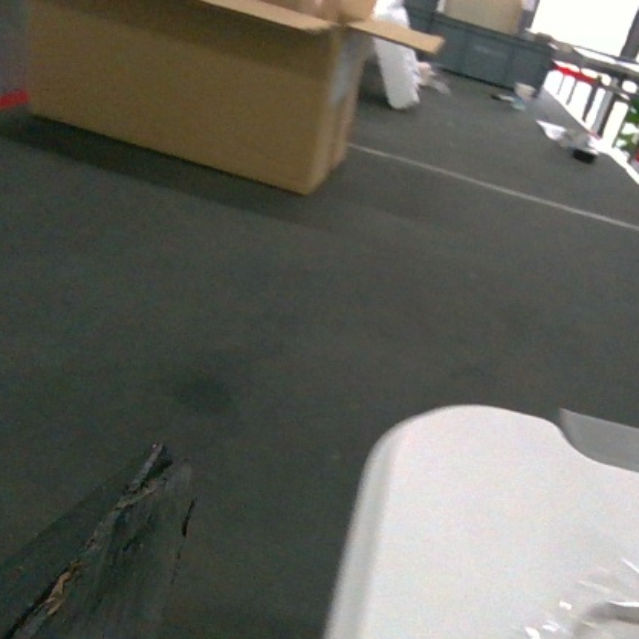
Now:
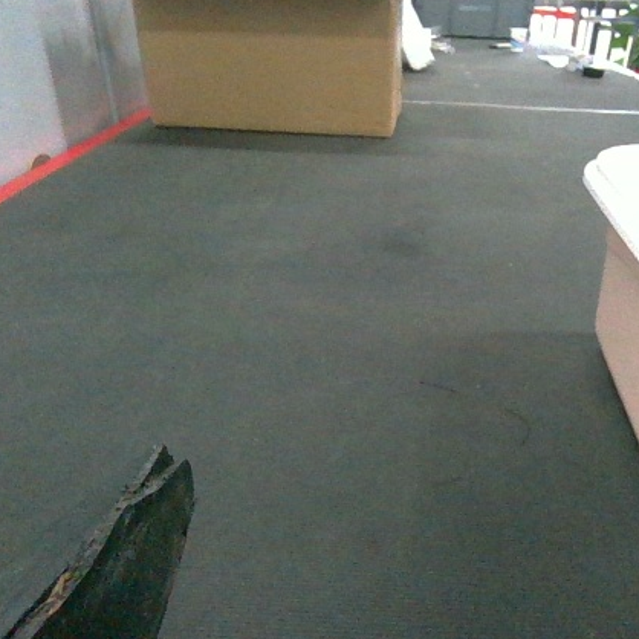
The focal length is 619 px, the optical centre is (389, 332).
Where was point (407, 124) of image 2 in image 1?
[339, 180]
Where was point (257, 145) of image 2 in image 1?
[133, 172]
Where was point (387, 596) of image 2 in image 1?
out of view
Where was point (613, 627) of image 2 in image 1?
out of view
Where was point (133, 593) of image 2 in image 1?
on the gripper
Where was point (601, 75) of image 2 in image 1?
[592, 161]
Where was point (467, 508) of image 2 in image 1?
out of view
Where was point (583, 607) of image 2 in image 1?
out of view
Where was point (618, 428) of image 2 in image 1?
out of view
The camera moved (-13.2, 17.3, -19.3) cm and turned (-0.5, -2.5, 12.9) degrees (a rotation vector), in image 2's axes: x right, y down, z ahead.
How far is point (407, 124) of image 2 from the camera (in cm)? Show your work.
Same point in image 1: (339, 180)
Lens distortion: small
Without the rotation = (339, 180) rotated by (0.5, 2.5, -12.9) degrees = (333, 187)
Disparity in x = 333 - 407 = -74 px
Pixels from centre = 333 - 389 = -56 px
Depth = (focal length * move right - pixels from centre * move ahead) / disparity = (619 * (-13.2) - (-56) * (-19.3)) / (-74) = (-8170.8 - 1080.8) / (-74) = -9251.6 / (-74) = 125.0 cm
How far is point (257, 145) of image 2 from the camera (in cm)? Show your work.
Same point in image 1: (133, 172)
Lens distortion: small
Without the rotation = (133, 172) rotated by (0.5, 2.5, -12.9) degrees = (134, 226)
Disparity in x = 134 - 257 = -123 px
Pixels from centre = 134 - 389 = -255 px
Depth = (focal length * move right - pixels from centre * move ahead) / disparity = (619 * (-13.2) - (-255) * (-19.3)) / (-123) = (-8170.8 - 4921.5) / (-123) = -13092.3 / (-123) = 106.4 cm
